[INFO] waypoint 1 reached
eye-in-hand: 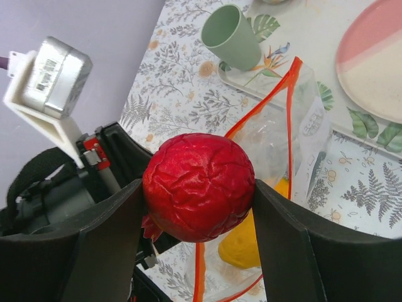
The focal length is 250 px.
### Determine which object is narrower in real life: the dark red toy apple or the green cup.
dark red toy apple

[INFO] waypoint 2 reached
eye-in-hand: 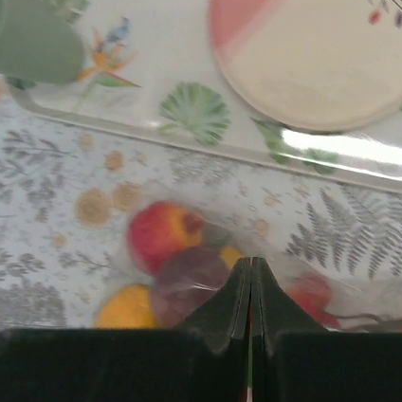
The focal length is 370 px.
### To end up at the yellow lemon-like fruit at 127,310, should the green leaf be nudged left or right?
left

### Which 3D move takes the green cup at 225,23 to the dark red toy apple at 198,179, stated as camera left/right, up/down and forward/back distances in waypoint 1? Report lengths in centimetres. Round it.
4 left / 24 down / 31 back

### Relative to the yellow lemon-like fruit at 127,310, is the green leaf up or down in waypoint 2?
up

